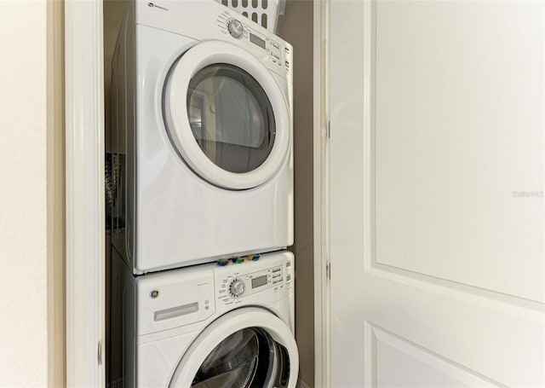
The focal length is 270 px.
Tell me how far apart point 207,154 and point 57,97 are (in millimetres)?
419

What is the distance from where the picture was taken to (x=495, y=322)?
63cm

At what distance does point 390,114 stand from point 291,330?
87 cm

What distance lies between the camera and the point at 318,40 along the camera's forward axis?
1133 millimetres

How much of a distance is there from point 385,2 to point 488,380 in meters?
1.08

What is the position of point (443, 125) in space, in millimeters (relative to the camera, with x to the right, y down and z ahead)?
(451, -180, 715)

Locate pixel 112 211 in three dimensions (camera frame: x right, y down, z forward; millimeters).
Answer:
(-609, 65, 1031)

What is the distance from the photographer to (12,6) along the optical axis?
1.51 feet

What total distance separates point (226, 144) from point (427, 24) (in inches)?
27.1

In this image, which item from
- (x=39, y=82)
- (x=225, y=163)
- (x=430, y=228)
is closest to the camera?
(x=39, y=82)

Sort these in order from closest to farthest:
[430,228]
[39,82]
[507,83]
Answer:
[39,82] < [507,83] < [430,228]

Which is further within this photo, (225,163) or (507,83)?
(225,163)

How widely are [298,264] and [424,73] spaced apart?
3.22 ft

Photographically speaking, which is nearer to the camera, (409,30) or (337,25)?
(409,30)

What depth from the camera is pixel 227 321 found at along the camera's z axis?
0.86m

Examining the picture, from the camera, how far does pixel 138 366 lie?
729 mm

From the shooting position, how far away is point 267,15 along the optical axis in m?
1.17

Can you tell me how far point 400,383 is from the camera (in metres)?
0.83

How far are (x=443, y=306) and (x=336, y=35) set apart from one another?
0.97 m

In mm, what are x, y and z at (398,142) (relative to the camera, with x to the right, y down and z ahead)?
(384, -155, 822)

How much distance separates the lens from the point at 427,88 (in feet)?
2.45

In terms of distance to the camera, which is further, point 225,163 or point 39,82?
point 225,163

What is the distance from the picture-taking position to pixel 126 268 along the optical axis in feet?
2.89
